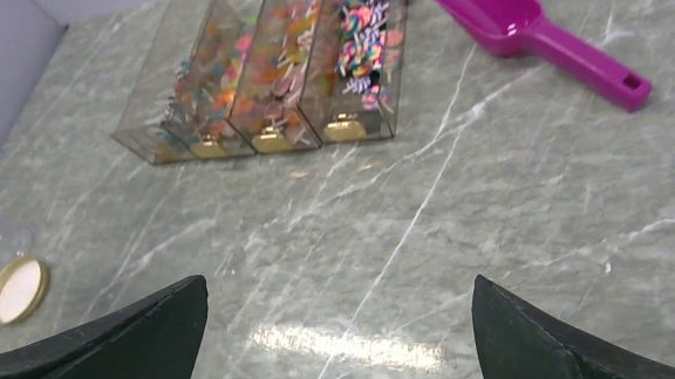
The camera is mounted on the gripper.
To be in line with the magenta plastic scoop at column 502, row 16, the fingertips should slide 14.4 centimeters to the right.
The side offset from the fingertips to the box at column 363, row 110 works out to 1.3 centimeters to the right.
The magenta plastic scoop is at a depth of 43.8 centimeters.
The axial distance from the jaws to the box at column 363, row 110 is 29.5 centimeters.
